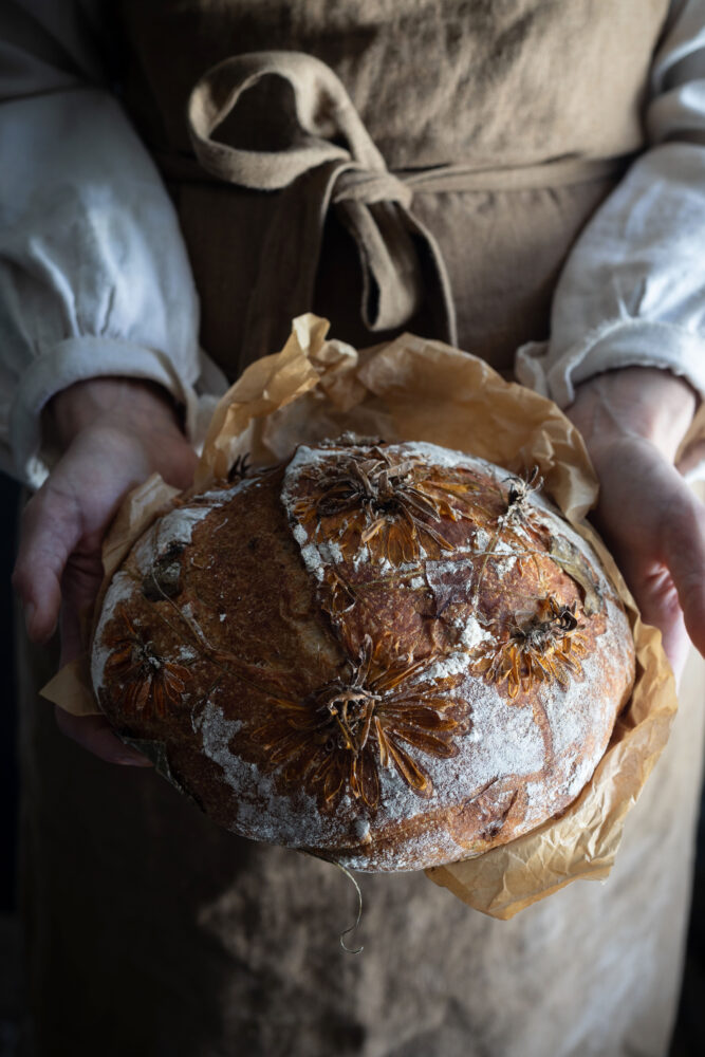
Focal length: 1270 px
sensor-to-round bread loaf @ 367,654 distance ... 52.3 centimeters.
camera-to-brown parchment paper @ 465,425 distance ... 67.2 centimeters.
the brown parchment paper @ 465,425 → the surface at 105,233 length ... 22.0 centimeters.
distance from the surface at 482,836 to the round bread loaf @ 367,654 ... 9.2 centimeters.
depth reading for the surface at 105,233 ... 68.4 centimeters.
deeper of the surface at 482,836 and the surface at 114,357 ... The surface at 114,357.
